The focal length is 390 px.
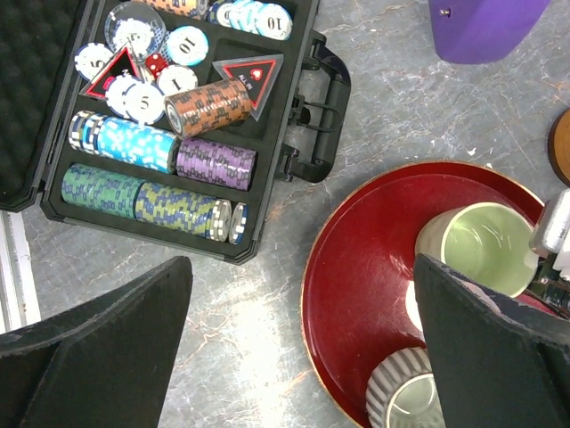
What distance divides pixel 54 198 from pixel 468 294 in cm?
38.5

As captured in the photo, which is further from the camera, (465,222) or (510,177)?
(510,177)

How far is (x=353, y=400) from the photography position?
1.318ft

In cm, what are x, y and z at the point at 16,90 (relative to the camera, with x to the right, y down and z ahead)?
(-24.5, -11.3, 36.4)

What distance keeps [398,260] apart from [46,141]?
371 millimetres

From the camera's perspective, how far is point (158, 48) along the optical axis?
383mm

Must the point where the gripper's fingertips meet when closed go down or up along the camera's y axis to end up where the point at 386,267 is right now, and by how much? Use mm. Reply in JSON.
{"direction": "down", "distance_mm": 40}

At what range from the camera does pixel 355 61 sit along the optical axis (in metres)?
0.435

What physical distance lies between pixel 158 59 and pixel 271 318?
0.935 feet

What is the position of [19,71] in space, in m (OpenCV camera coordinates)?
(-0.243, -0.130, 0.363)

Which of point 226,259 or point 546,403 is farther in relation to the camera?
point 226,259

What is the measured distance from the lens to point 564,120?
0.415 metres

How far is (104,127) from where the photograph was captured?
0.362 meters

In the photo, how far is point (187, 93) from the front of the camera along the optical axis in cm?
34.4

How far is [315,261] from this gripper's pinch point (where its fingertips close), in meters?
0.262

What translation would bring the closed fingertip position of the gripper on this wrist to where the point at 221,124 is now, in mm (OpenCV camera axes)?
(-65, -103, 215)

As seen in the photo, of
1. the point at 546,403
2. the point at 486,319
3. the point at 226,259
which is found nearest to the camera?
the point at 546,403

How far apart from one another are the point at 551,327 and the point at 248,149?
1.057 feet

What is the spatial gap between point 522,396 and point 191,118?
0.320 m

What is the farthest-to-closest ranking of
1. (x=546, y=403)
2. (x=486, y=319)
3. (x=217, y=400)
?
1. (x=217, y=400)
2. (x=486, y=319)
3. (x=546, y=403)

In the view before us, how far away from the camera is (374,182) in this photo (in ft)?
1.319

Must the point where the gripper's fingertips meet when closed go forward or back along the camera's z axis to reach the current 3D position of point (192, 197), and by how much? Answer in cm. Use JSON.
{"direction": "forward", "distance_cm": 21.3}

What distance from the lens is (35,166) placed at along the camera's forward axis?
1.228 feet

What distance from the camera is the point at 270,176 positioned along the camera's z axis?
1.224 ft

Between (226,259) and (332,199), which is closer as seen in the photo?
(226,259)

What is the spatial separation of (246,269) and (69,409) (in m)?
0.345

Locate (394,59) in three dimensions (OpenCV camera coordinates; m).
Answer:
(0.127, -0.177, 0.435)
